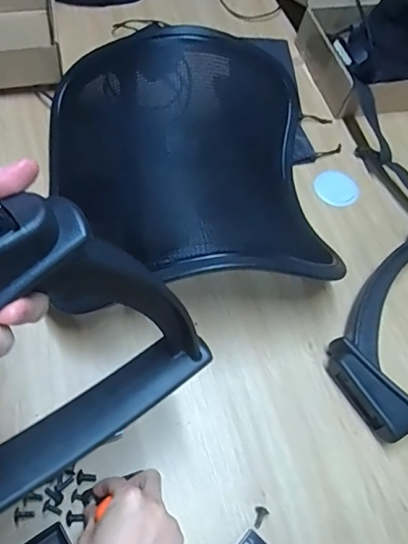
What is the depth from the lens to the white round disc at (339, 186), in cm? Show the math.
Opposite edges: (313, 189), (359, 189)
Actual span parallel to the image plane ≈ 7.0 cm
Apparent span = 359 - 313 = 46 px
Focal length ≈ 480 px
Depth = focal length · actual span / apparent span = 480 · 7.0 / 46 = 73.0 cm
